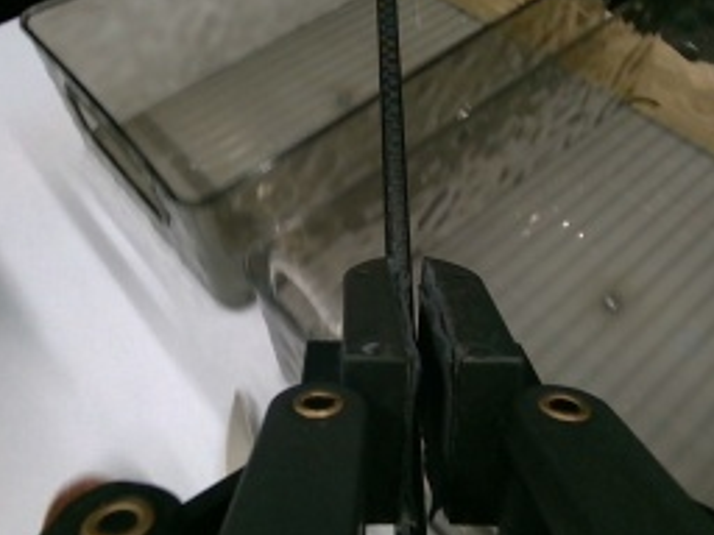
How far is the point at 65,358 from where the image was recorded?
26.1 cm

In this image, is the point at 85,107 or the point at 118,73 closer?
the point at 85,107

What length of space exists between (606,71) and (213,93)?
0.215m

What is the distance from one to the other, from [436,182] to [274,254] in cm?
9.5

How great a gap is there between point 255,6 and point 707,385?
1.004 ft

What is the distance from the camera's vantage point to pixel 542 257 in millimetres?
281

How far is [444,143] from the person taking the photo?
0.796 ft

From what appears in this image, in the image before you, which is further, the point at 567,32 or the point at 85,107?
the point at 567,32

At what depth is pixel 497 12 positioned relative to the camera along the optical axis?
1.260 feet

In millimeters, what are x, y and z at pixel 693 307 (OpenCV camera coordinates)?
(145, 17, 263)

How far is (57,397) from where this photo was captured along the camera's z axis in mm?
250

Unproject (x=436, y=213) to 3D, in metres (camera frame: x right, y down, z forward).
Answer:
(0.036, -0.025, 0.277)

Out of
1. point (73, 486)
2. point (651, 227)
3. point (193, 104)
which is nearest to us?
point (73, 486)

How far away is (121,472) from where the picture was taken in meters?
0.232

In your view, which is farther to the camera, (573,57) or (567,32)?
(567,32)

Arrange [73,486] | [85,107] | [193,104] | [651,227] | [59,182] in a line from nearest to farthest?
[73,486], [85,107], [651,227], [59,182], [193,104]

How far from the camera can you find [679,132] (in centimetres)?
32.5

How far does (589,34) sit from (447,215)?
98 millimetres

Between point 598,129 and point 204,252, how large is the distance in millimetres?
222

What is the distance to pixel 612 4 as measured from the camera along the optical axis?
0.322 m

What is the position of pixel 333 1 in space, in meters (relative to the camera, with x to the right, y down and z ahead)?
(-0.016, -0.174, 0.392)

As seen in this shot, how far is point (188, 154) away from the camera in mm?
328

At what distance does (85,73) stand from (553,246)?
25.3cm
